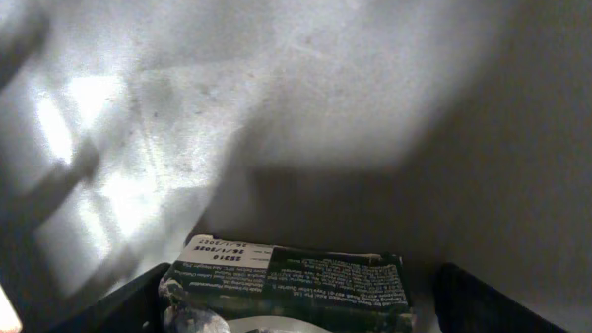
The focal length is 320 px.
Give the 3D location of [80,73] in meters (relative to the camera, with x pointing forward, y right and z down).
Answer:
(0.085, -0.057, -0.024)

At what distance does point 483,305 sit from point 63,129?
116 mm

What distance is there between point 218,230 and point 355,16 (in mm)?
69

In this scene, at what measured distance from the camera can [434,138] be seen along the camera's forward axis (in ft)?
0.27

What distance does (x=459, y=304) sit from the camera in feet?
0.26

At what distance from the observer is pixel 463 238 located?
0.09 metres

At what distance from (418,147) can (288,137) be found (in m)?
0.03

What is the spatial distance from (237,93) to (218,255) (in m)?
0.04

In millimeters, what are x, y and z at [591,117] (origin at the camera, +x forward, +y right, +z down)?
(77, 73, -12)

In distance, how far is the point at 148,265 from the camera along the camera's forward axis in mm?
102

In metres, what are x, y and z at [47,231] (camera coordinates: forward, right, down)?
(0.097, -0.074, 0.019)

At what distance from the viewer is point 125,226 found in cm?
9.9

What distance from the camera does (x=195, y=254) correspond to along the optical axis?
0.288 feet

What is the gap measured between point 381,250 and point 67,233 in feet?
0.31

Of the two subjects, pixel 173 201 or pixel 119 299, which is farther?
pixel 173 201

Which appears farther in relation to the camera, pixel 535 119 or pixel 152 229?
pixel 152 229

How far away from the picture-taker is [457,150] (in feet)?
0.27

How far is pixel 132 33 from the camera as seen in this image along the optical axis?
3.17 inches

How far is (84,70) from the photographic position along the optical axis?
0.09 meters

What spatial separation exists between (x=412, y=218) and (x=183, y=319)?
0.07 metres
